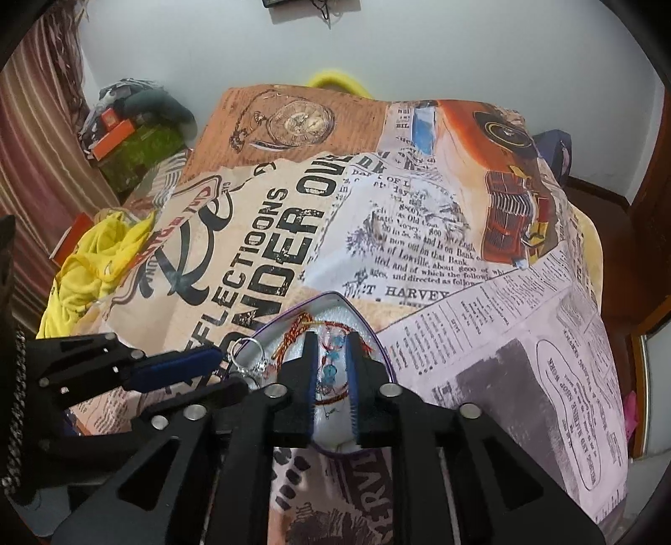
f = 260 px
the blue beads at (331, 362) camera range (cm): 14.4
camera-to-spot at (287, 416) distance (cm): 6.8
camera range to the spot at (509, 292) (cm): 16.8
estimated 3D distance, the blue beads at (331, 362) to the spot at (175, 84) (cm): 175.3
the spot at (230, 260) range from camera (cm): 23.4
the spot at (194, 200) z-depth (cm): 37.9
